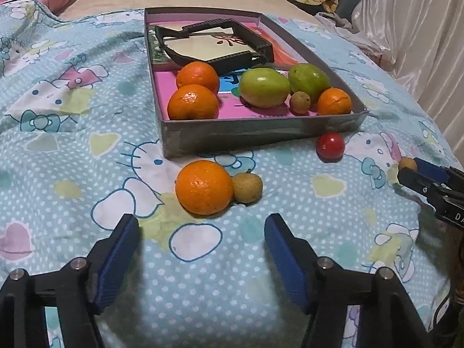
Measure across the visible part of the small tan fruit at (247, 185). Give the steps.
True size: about 2.2 cm
Edges: (246, 172), (249, 204)
Size in pixels = sqrt((249 - 246)^2 + (204 - 172)^2) = 32 px
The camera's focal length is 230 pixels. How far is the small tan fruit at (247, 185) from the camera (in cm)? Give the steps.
Distance = focal length * true size / size in pixels = 230 * 2.2 / 32 = 15.8 cm
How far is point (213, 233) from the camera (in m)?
0.137
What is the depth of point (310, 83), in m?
0.218
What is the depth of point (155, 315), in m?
0.095
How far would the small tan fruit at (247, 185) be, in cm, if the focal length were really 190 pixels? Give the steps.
Distance = focal length * true size / size in pixels = 190 * 2.2 / 32 = 13.1 cm
